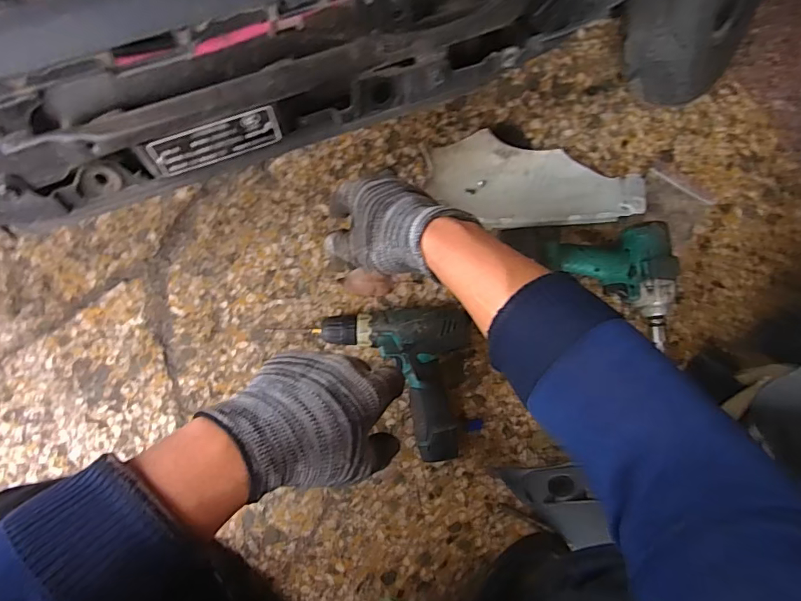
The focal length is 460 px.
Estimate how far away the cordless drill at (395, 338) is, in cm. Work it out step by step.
Opposite edges: (306, 331), (473, 331)
Actual span ≈ 21.9 cm
Span in pixels = 473 - 306 = 167 px
Distance = focal length * actual span / span in pixels = 460 * 21.9 / 167 = 60.3 cm
